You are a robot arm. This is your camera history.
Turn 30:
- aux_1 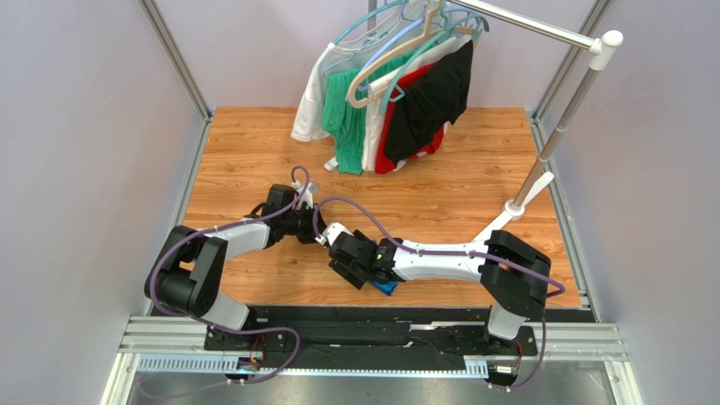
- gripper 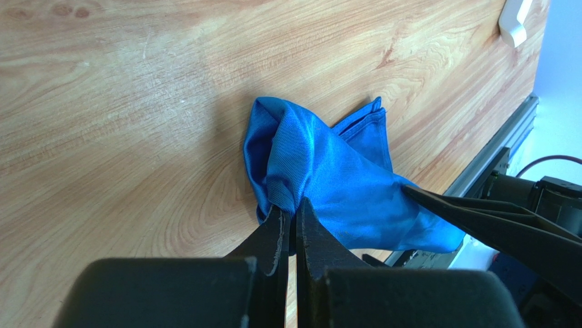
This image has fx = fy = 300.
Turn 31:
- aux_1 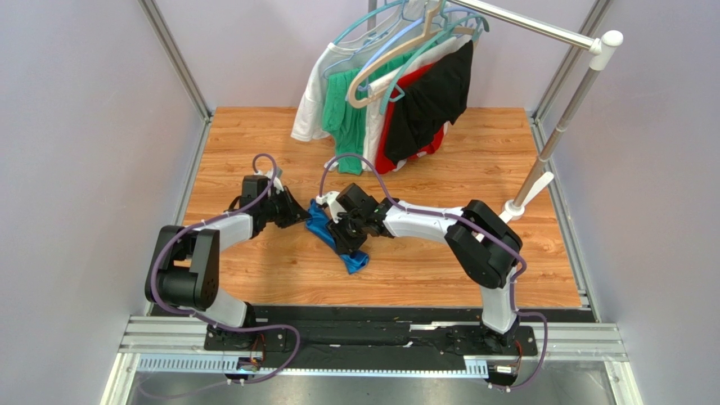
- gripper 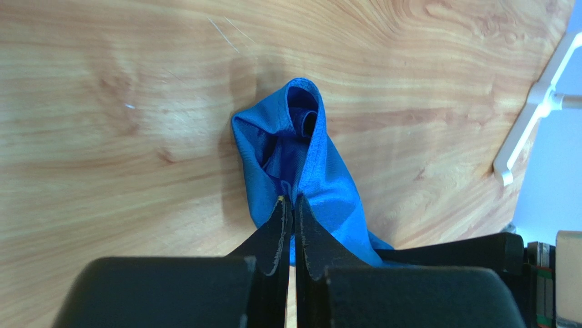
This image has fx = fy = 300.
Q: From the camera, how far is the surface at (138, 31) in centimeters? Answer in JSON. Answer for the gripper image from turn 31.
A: {"value_cm": 11.7}
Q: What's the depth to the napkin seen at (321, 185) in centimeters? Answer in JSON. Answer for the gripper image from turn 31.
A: {"value_cm": 16.3}
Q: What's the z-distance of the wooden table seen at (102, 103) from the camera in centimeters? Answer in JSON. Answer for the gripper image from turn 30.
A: {"value_cm": 11.0}
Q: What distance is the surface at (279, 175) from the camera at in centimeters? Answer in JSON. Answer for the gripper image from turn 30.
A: {"value_cm": 13.6}
